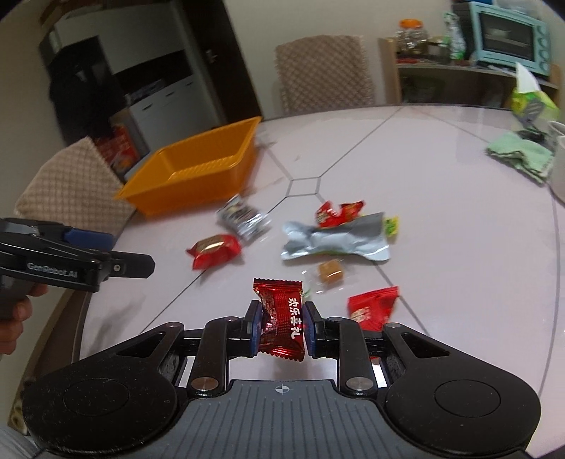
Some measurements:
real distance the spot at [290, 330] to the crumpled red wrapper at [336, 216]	8 inches
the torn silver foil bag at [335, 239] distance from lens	11 inches
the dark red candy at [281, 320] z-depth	5 inches
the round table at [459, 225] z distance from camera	10 inches
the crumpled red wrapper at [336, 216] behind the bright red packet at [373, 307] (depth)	4 inches
